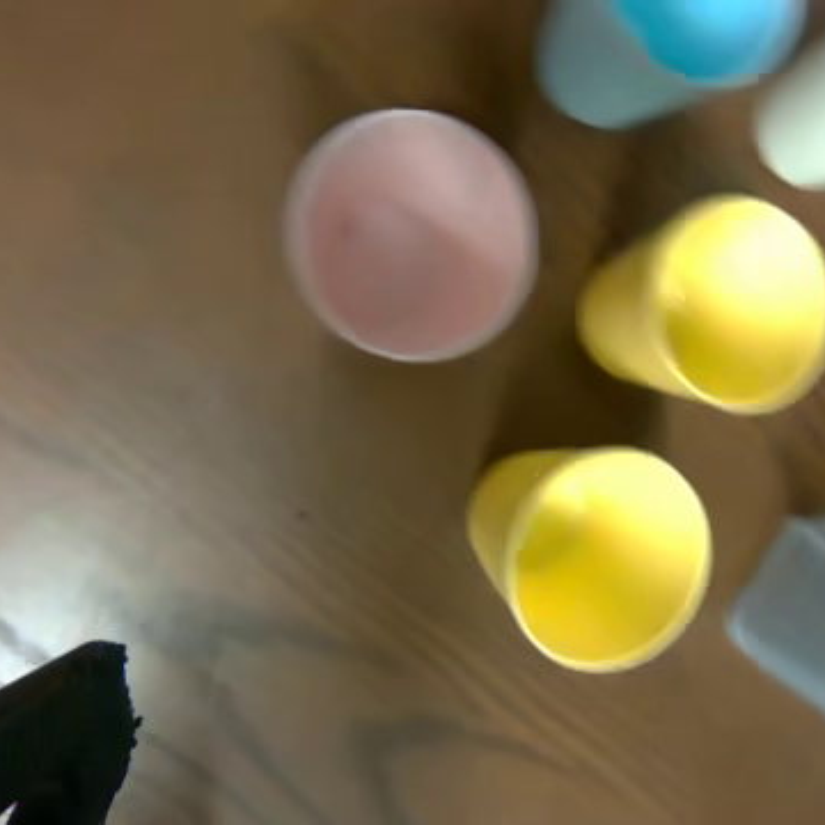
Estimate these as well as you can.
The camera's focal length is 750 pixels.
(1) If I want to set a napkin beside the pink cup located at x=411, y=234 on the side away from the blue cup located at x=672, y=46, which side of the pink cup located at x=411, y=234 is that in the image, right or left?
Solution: left
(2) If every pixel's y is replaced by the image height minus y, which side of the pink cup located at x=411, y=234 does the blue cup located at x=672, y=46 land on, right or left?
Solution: right
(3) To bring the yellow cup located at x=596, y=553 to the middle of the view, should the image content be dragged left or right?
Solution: left
